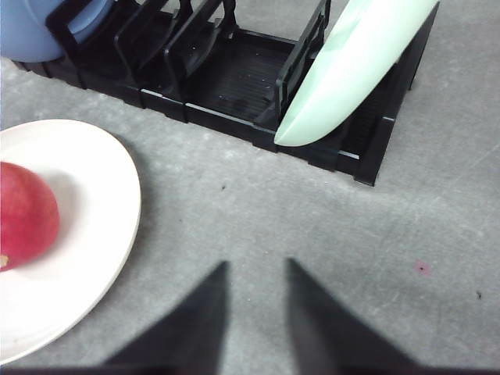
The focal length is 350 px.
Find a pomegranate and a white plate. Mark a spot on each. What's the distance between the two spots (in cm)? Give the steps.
Pomegranate: pixel (30, 212), depth ≈ 23.9 cm
White plate: pixel (87, 168), depth ≈ 31.8 cm
Difference across the image ≈ 3.4 cm
Depth difference = 31.8 − 23.9 = 7.9 cm
Straight-line distance = √(difference across the image² + depth difference²) = √(3.4² + 7.9²) = 8.6 cm
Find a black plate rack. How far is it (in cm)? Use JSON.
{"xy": [219, 76], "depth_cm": 34.7}
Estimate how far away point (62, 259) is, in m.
0.28
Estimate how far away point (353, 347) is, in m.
0.07
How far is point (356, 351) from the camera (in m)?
0.07
